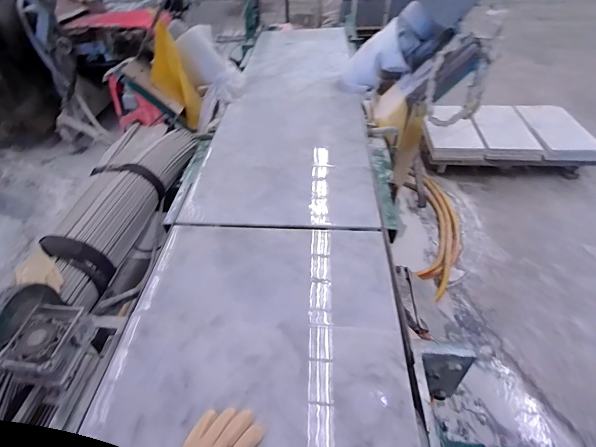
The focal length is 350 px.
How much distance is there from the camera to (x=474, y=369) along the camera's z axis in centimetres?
143.0

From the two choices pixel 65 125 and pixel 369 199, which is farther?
pixel 65 125

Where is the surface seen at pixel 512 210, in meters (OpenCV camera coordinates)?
(1.213, -0.075, 2.114)

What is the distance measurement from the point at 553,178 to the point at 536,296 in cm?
94.6

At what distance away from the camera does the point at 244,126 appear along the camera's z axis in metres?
1.402

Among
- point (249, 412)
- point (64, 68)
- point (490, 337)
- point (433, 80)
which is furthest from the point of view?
point (64, 68)

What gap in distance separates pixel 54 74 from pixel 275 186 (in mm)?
1719

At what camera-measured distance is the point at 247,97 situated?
153.6cm

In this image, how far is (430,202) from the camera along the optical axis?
2090 millimetres

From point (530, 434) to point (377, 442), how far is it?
0.966 metres

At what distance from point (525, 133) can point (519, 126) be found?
0.072 m

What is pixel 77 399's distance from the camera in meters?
0.639

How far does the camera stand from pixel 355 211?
1.034 m

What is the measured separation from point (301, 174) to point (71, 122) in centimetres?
159.6

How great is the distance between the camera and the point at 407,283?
4.135 feet

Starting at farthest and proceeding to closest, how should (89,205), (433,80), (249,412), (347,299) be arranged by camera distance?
(433,80) → (89,205) → (347,299) → (249,412)

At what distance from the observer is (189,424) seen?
59.5 centimetres

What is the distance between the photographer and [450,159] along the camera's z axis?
2.240 metres

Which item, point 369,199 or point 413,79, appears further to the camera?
point 413,79

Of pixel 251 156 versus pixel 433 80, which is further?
pixel 433 80

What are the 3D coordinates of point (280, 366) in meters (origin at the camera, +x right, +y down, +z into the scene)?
(-0.036, 0.280, 0.681)

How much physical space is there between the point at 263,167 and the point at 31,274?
73.5cm

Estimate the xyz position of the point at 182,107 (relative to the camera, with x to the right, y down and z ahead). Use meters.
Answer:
(-0.494, -0.492, 1.438)
